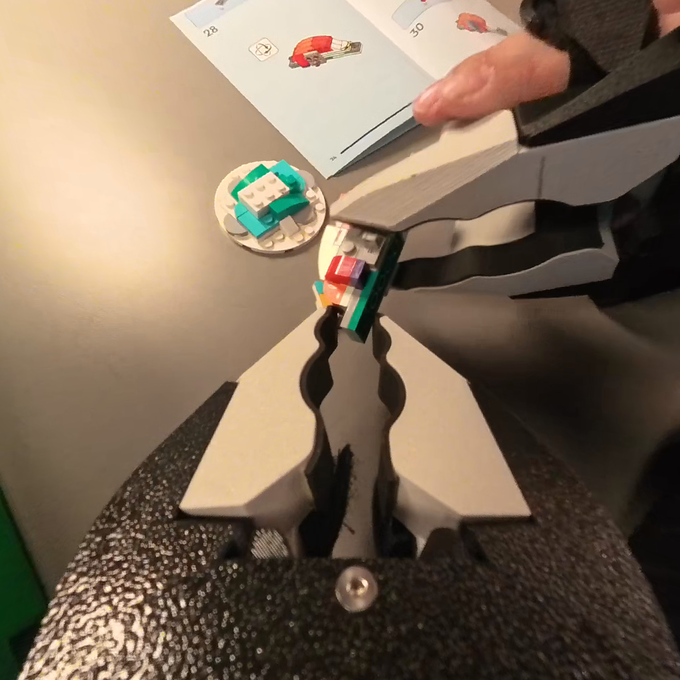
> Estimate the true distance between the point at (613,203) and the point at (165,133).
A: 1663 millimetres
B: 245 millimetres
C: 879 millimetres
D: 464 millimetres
B: 245 millimetres
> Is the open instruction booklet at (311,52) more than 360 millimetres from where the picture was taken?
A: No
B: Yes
A: No
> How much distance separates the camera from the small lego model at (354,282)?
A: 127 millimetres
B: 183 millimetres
A: 127 millimetres
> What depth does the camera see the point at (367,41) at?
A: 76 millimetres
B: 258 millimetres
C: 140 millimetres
B: 258 millimetres
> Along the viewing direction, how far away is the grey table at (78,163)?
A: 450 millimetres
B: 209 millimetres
B: 209 millimetres
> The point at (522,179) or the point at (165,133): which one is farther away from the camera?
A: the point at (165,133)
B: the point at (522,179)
A: the point at (165,133)
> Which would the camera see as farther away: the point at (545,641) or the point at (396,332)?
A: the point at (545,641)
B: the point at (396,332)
B: the point at (396,332)
